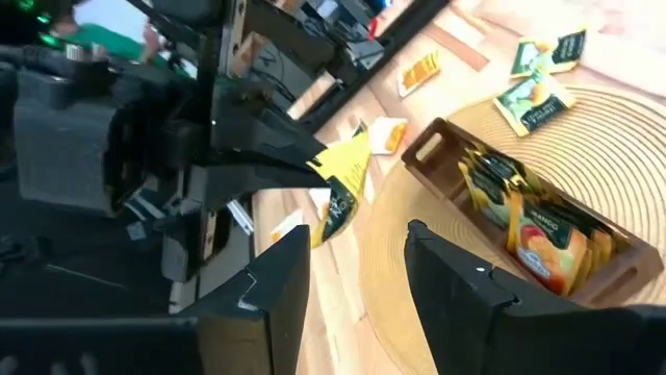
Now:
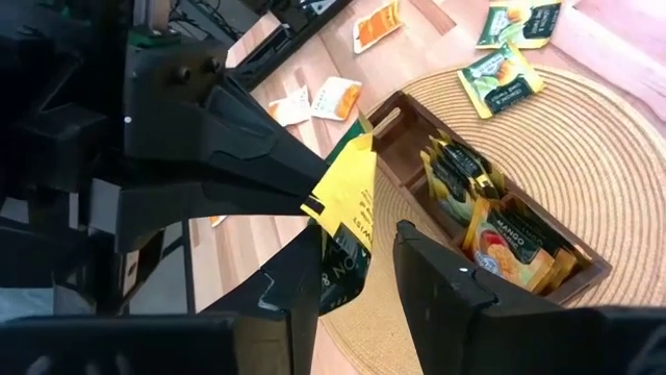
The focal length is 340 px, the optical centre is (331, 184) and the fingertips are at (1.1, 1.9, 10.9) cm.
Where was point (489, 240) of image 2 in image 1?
[528, 233]
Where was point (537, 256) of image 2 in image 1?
[572, 238]
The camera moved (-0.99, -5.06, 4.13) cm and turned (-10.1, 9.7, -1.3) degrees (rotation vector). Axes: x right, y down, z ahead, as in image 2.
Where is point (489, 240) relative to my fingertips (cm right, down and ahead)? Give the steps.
Same point in image 1: (528, 233)
Lens distortion: small
Without the rotation = (528, 233) rotated by (10.1, -9.7, 1.3) degrees = (455, 175)
Parallax in y = 175 - 240 = -65 px
Pixels from centre = 175 - 184 = -9 px
Depth = (focal length * move down - pixels from centre * move ahead) / parallax = (340 * (-5.06) - (-9) * 4.13) / (-65) = (-1720.4 - (-37.17)) / (-65) = -1683.23 / (-65) = 25.9 cm
Right of the camera = (x - centre x) * depth / focal length = (489 - 331) * 25.9 / 340 = 12.0 cm
Down from the camera = (y - centre y) * depth / focal length = (240 - 184) * 25.9 / 340 = 4.3 cm
Offset = (right, down, depth) - fingertips = (12.0, 4.3, 25.9) - (1.1, 1.9, 10.9) = (10.9, 2.4, 15.0) cm
Is that point where the fingertips would close? no
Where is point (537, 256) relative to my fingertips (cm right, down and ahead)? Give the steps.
Same point in image 1: (572, 238)
Lens distortion: small
Without the rotation = (572, 238) rotated by (10.1, -9.7, 1.3) degrees = (491, 180)
Parallax in y = 180 - 256 = -76 px
Pixels from centre = 180 - 184 = -4 px
Depth = (focal length * move down - pixels from centre * move ahead) / parallax = (340 * (-5.06) - (-4) * 4.13) / (-76) = (-1720.4 - (-16.52)) / (-76) = -1703.88 / (-76) = 22.4 cm
Right of the camera: about 13.8 cm
Down from the camera: about 4.8 cm
Offset = (right, down, depth) - fingertips = (13.8, 4.8, 22.4) - (1.1, 1.9, 10.9) = (12.7, 2.9, 11.5) cm
Is that point where the fingertips would close? no
